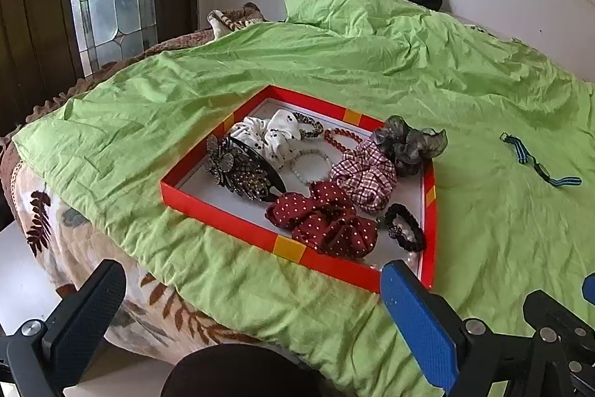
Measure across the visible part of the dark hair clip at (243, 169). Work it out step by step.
Physical size ≈ 4.9 cm
Endpoints: (231, 192), (255, 150)
Size in the image = sqrt((255 - 231)^2 + (192 - 150)^2) = 48 px
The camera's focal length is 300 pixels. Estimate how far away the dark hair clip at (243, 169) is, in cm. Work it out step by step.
Depth = focal length * physical size / size in the image = 300 * 4.9 / 48 = 30.6 cm
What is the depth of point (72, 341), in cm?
6.4
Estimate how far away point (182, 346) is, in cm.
29.5
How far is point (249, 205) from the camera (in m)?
0.295
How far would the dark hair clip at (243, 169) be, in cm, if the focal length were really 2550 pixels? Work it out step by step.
Depth = focal length * physical size / size in the image = 2550 * 4.9 / 48 = 260.3 cm
